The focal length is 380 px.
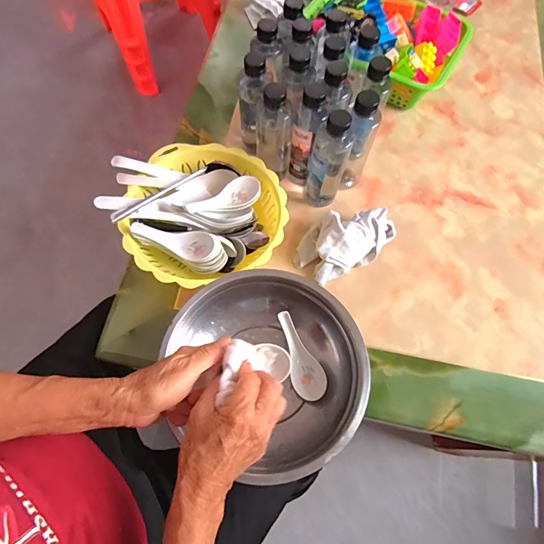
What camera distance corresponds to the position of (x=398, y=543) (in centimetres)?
85.1

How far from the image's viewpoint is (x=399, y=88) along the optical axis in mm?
730

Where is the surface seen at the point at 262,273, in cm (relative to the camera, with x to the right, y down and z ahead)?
(-1.4, 0.2, 53.7)

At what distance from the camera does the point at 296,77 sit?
60.1 centimetres

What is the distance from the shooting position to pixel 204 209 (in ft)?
1.937

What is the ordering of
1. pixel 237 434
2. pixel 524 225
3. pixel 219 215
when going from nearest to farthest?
1. pixel 237 434
2. pixel 219 215
3. pixel 524 225

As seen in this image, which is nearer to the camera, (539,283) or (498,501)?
(539,283)

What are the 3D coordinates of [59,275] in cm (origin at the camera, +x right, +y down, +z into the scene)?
(-64.8, 1.2, 114.8)

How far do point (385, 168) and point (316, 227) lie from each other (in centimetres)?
19.4

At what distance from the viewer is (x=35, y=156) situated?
137.0 cm

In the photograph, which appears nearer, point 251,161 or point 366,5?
point 251,161

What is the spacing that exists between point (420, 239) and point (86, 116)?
1.387 meters

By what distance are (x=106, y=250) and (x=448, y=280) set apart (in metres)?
0.965

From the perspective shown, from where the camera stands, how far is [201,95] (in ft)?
2.584

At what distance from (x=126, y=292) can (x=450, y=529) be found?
876 millimetres

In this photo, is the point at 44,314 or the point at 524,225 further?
the point at 44,314

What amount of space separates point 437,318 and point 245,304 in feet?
0.965

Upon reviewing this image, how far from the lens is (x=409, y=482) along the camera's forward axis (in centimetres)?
90.6

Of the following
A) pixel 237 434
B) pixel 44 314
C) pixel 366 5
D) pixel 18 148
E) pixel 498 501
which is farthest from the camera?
pixel 18 148

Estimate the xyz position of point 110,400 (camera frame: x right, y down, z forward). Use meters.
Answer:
(-0.139, 0.111, 0.325)

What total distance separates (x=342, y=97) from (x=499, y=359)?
44.9cm

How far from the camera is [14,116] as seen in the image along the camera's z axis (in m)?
1.452

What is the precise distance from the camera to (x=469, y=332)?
584 millimetres
